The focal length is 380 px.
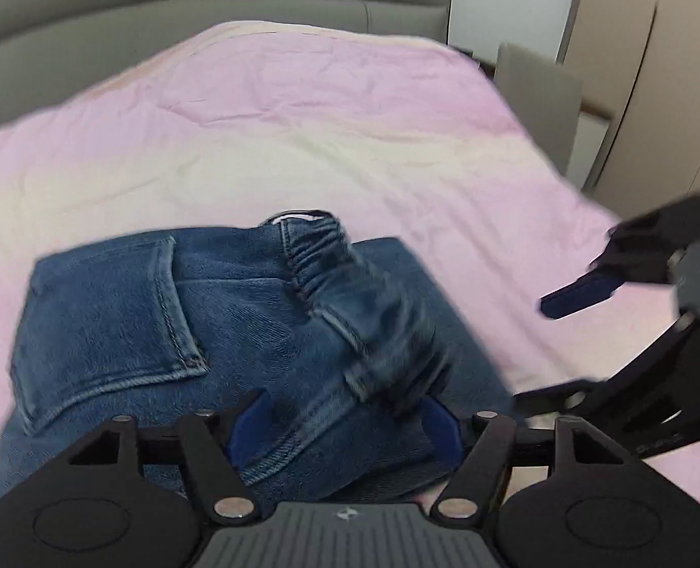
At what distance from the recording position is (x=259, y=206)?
387mm

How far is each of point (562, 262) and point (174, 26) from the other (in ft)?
3.27

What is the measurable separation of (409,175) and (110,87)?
2.287 ft

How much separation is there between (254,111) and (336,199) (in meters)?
0.29

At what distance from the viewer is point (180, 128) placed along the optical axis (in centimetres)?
52.2

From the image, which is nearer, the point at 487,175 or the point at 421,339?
the point at 421,339

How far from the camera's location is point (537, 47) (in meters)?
1.38

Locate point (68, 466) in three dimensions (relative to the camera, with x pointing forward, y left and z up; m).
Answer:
(0.057, 0.060, -0.038)

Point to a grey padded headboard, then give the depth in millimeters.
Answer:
[192, 28], 746 millimeters

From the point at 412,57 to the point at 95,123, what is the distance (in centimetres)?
71.3

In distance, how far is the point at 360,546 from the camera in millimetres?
49

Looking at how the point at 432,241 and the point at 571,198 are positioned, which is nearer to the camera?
the point at 432,241

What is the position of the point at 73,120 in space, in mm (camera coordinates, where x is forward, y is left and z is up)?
(517, 510, 314)

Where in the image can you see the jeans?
(152,324)

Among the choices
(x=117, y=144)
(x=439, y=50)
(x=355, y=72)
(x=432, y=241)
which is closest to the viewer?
(x=432, y=241)

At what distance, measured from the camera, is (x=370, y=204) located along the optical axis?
0.42 m

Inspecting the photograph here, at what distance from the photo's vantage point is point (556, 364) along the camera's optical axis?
0.28 m

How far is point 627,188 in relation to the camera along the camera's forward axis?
1240 mm

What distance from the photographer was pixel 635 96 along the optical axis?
1056 millimetres
